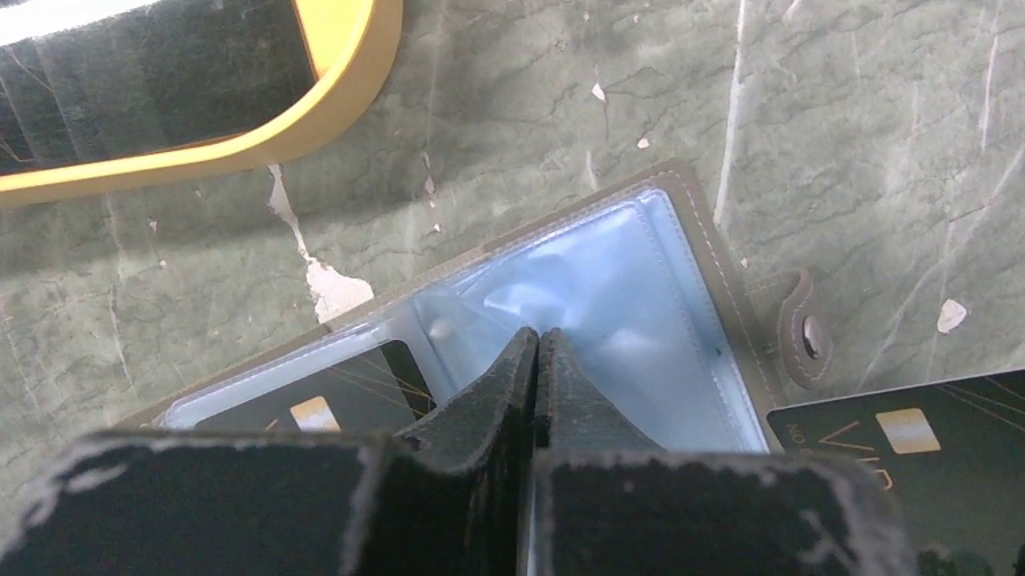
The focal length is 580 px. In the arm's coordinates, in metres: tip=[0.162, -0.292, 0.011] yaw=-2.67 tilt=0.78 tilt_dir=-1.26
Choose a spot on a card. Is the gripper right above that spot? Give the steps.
Card: pixel (976, 446)
Spot straight below the gripper: (537, 333)
Error right in the image ≈ 0.077 m
Error up in the image ≈ -0.009 m
Image right, in the arm's axes = (cos(yaw), sin(yaw)) = (cos(-2.67), sin(-2.67)) = (-0.891, -0.454)
Image up, in the arm's axes = (-sin(yaw), cos(yaw)) = (0.454, -0.891)
Move = error right × image right + error up × image up = 0.077 × (-0.891, -0.454) + (-0.009) × (0.454, -0.891) = (-0.073, -0.027) m
New position = tip + move = (0.162, -0.292) + (-0.073, -0.027) = (0.089, -0.319) m
Length of the move = √((-0.073)² + (-0.027)²) = 0.078 m
Lined up (within 0.02 m)? 0.078 ≥ 0.02, so no
